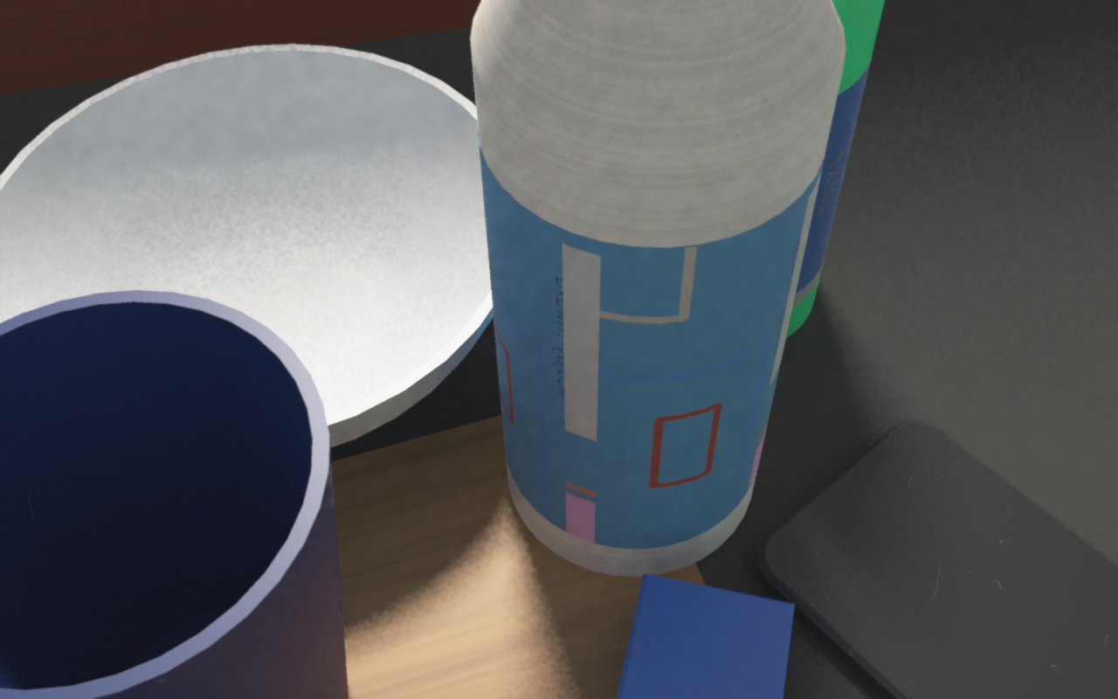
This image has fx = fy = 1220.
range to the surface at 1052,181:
417 millimeters
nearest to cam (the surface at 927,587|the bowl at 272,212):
the surface at 927,587
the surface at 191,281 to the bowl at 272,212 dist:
35 millimeters
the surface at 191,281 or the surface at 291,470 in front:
the surface at 291,470
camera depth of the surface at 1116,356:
370 millimeters
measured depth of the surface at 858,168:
422 millimeters
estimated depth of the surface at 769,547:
321 millimeters
